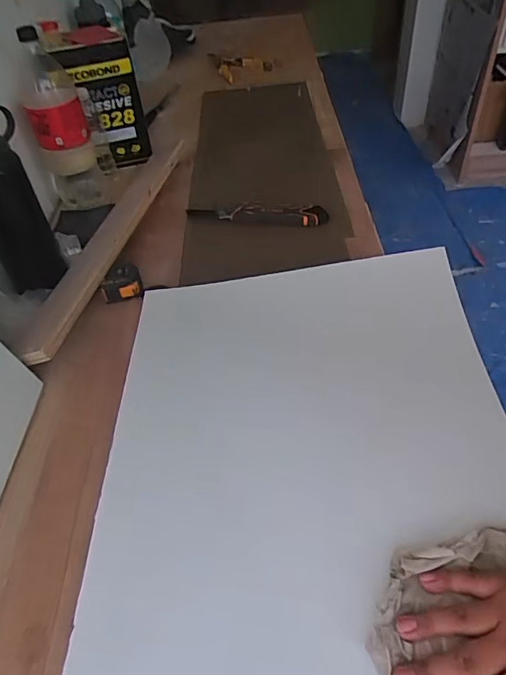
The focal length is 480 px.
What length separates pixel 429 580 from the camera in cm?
40.7

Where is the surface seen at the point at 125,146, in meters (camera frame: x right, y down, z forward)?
(-0.274, -0.412, 1.039)

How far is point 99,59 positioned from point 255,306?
0.614 m

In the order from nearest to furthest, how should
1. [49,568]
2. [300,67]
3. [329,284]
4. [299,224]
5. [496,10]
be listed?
[49,568], [329,284], [299,224], [300,67], [496,10]

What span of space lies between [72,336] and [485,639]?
585 millimetres

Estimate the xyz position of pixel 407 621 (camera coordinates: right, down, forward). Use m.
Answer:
(0.124, 0.227, 0.387)

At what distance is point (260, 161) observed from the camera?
44.61 inches

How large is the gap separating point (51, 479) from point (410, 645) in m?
0.397

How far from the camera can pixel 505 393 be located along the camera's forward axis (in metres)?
1.307

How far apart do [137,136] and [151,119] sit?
21.5 centimetres

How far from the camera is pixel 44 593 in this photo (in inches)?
18.02

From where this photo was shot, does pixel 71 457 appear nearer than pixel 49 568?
No

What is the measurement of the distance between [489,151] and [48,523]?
7.043 ft

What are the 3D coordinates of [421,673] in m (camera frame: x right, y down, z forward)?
(0.126, 0.252, 0.362)

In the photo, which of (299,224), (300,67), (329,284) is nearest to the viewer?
(329,284)

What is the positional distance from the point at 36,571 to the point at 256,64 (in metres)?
1.439

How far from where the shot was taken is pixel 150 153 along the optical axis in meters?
1.085

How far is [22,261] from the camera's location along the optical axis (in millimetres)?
725

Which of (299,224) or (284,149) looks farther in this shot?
(284,149)

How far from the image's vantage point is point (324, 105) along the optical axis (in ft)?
4.011

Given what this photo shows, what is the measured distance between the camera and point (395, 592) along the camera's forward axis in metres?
0.398

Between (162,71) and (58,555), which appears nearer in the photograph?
(58,555)

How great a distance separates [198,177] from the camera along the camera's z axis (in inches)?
46.36
